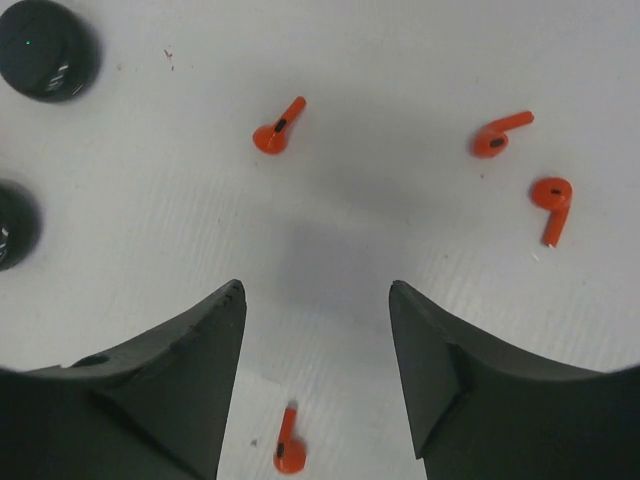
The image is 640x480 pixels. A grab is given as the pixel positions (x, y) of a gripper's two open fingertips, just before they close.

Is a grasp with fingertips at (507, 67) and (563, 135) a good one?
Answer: No

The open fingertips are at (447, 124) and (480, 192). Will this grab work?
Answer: No

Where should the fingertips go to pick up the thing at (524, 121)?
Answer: [[469, 119], [511, 163]]

